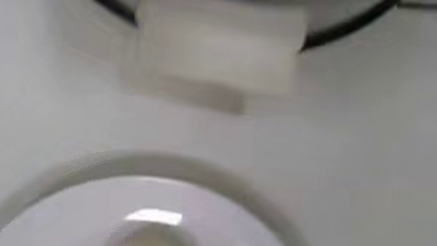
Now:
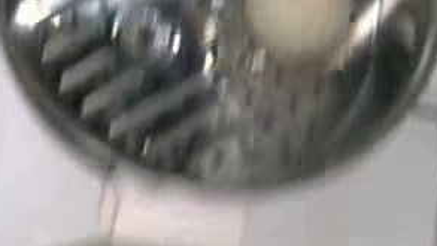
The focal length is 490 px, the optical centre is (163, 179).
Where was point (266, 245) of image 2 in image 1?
[310, 162]
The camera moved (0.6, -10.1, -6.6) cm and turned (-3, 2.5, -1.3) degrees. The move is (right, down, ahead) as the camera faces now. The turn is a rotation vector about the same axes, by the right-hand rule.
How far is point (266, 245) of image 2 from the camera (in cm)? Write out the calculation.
Match in image 1: (310, 162)
Lens distortion: small
Without the rotation = (310, 162) rotated by (3, -2.5, 1.3) degrees = (288, 140)
Shift in y = 140 − 245 = -105 px
Pixels from centre = 140 − 179 = -39 px
Depth = (focal length × move down − pixels from centre × move ahead) / shift = (490 × (-10.1) − (-39) × (-6.6)) / (-105) = (-4949 − 257.4) / (-105) = -5206.4 / (-105) = 49.6 cm
